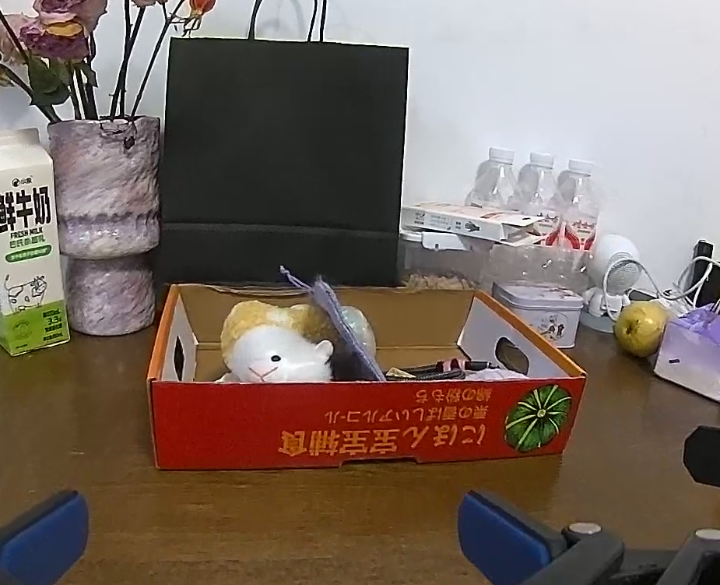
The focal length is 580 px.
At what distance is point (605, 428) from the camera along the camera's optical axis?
0.500 metres

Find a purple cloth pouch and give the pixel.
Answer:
[344,322]

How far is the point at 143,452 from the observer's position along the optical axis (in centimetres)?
39.5

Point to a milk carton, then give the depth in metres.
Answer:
[19, 244], 0.505 metres

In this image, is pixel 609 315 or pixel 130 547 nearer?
pixel 130 547

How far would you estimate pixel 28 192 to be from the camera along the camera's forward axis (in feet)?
1.641

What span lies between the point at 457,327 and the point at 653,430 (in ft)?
0.800

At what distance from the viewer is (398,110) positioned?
1.930 feet

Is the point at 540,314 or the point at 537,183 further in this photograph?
the point at 537,183

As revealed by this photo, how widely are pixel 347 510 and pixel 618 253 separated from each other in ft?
1.871

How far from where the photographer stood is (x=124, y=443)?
1.326ft

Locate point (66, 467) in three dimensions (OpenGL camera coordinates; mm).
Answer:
(-208, -123, -362)

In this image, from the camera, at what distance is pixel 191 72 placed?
21.63 inches

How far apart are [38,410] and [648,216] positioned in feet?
2.790

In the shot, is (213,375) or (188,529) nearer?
(188,529)

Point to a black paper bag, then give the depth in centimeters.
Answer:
[285, 160], 59.1 centimeters

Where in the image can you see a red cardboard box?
(355,436)

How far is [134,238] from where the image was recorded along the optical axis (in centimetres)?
57.0

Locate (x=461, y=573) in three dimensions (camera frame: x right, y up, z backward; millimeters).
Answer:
(64, -162, -309)

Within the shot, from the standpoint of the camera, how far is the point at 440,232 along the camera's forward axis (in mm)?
642

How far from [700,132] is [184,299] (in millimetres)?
817
